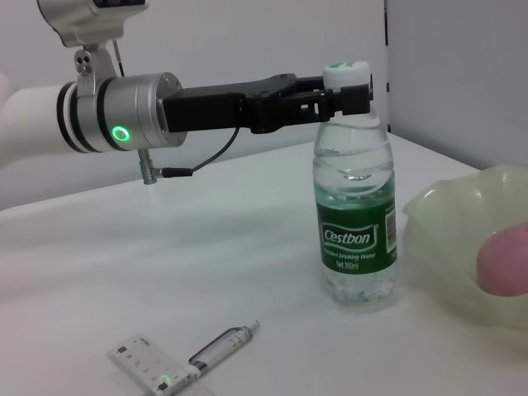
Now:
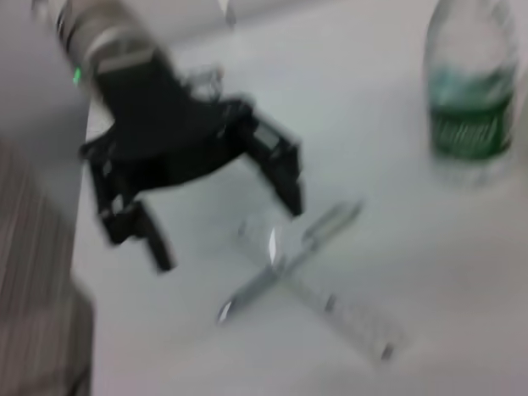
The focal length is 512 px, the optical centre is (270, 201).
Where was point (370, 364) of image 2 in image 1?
out of view
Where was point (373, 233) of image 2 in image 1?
[266, 356]
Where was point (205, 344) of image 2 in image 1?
out of view
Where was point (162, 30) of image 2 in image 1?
[72, 181]
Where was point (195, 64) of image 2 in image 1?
[100, 210]
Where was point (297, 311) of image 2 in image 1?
out of view
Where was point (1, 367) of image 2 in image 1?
out of view
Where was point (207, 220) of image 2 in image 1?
[84, 347]
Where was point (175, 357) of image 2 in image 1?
out of view
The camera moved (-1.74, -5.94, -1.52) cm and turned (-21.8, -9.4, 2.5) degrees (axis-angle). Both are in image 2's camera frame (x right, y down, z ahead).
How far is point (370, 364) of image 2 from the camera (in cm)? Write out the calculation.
Same point in image 1: out of view, so can't triangulate
Estimated depth: about 31.7 cm
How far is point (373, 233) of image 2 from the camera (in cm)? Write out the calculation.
Same point in image 1: (266, 356)
Lens distortion: small
Without the rotation = (266, 356) rotated by (21.8, 9.4, -2.5) degrees = (353, 155)
Disparity in y = 155 - 233 = -78 px
Pixels from centre = 155 - 201 = -46 px
Depth = (focal length * move down - pixels from centre * move ahead) / disparity = (512 * (-5.94) - (-46) * (-1.52)) / (-78) = (-3041.28 - 69.92) / (-78) = -3111.2 / (-78) = 39.9 cm
